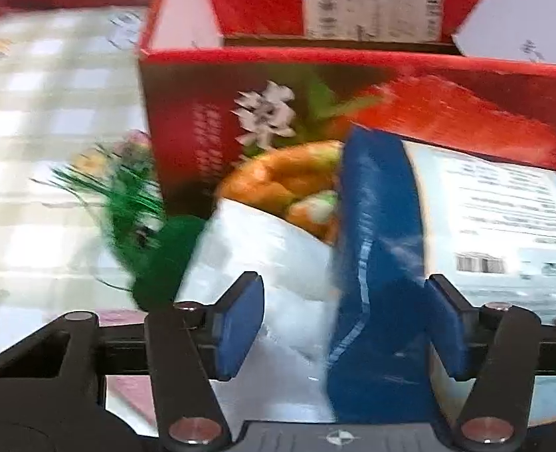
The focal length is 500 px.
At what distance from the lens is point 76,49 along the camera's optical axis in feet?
1.456

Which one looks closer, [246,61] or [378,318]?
[378,318]

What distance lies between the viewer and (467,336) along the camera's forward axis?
0.100 metres

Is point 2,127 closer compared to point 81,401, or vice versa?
point 81,401

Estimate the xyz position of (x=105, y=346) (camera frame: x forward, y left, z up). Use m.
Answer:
(0.096, 0.036, -0.025)

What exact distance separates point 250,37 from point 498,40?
8.83 inches

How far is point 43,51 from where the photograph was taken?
441 mm

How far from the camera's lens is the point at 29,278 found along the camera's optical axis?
277mm

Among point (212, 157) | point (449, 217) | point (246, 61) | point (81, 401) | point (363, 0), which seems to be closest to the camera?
point (81, 401)

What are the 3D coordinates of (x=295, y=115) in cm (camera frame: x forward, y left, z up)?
(23.7, -0.8, 5.3)

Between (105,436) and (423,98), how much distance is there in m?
0.216

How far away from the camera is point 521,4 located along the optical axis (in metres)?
0.357

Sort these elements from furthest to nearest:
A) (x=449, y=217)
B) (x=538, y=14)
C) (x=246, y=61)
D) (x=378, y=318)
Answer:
(x=538, y=14) → (x=246, y=61) → (x=449, y=217) → (x=378, y=318)

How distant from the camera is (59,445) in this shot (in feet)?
0.194

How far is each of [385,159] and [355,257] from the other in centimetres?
4.6

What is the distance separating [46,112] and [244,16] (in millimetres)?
194

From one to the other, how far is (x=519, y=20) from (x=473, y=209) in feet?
0.889

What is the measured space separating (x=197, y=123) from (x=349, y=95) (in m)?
0.075

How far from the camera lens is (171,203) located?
0.920ft

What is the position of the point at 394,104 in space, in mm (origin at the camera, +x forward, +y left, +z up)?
(234, -57, 59)

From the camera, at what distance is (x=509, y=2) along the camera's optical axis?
1.219 feet

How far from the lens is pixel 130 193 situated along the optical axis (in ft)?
1.056

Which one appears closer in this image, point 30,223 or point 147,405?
point 147,405
